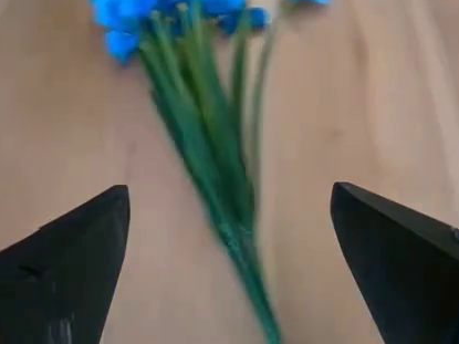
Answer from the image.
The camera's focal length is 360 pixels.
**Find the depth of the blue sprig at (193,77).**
0.211 m.

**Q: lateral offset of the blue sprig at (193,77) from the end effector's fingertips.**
Left: 0.010 m.

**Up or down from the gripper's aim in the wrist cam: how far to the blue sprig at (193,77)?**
Up: 0.017 m.

